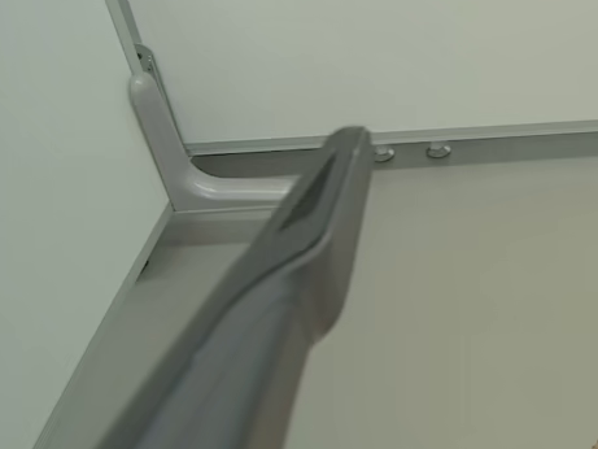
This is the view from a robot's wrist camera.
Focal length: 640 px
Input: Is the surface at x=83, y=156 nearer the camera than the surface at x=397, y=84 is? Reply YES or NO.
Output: YES.
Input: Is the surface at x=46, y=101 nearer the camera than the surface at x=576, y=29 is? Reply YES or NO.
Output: YES.
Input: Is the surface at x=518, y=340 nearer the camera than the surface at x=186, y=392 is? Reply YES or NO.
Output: NO.
